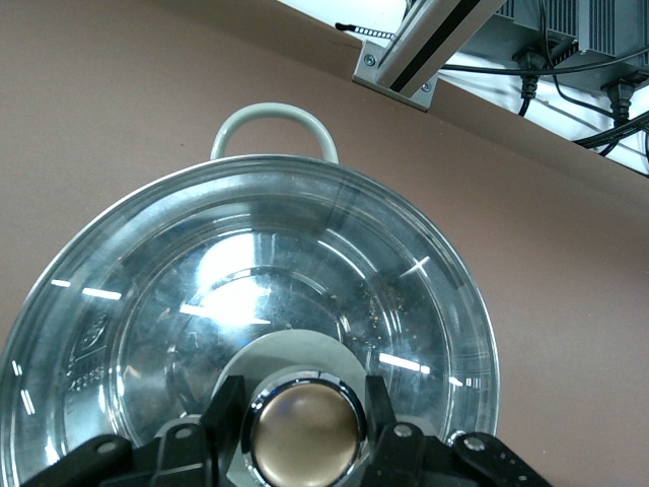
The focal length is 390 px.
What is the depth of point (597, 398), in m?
0.401
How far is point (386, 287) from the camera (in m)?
0.215
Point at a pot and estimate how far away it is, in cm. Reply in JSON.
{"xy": [446, 303], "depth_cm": 21.0}
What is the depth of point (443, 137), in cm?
38.3
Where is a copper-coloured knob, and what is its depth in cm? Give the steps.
Location: (303, 442)
Edge pixels: (248, 432), (360, 432)
Apparent size = 360 - 248 = 112 px
Actual size ~ 3.9 cm
Distance = focal length * actual size / apparent size = 390 * 3.9 / 112 = 13.6 cm
